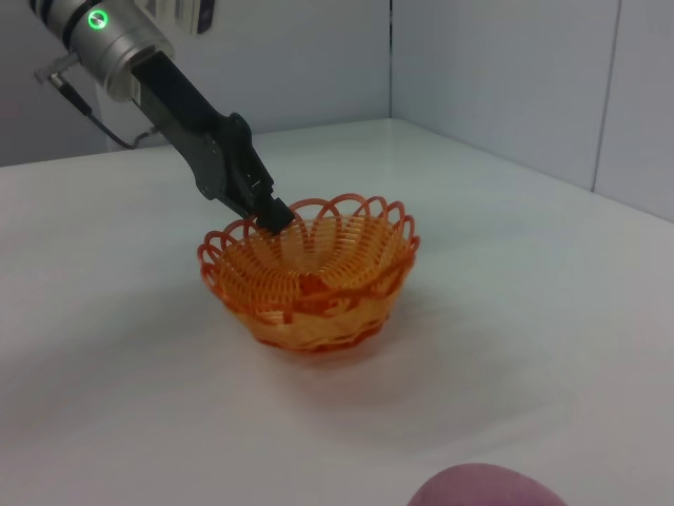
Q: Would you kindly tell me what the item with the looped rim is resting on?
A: A white tabletop
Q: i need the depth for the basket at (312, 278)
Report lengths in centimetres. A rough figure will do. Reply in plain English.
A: Seen from the camera, the basket at (312, 278) lies at a depth of 43cm.
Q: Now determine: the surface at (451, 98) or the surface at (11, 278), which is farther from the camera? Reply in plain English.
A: Of the surface at (451, 98) and the surface at (11, 278), the one sitting further away is the surface at (451, 98).
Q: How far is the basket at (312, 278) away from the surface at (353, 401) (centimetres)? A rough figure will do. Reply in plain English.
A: The real-world distance between the basket at (312, 278) and the surface at (353, 401) is approximately 12cm.
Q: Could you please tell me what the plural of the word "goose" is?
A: Geese
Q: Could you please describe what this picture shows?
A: A robot arm with a black gripper reaches to the rim of an orange woven basket on a white surface, with part of a pink object visible at the bottom edge.
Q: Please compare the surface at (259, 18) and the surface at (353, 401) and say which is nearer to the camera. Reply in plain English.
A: Between the surface at (259, 18) and the surface at (353, 401), the one closer to the camera is the surface at (353, 401).
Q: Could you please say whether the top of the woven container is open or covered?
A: The top of the container is open.
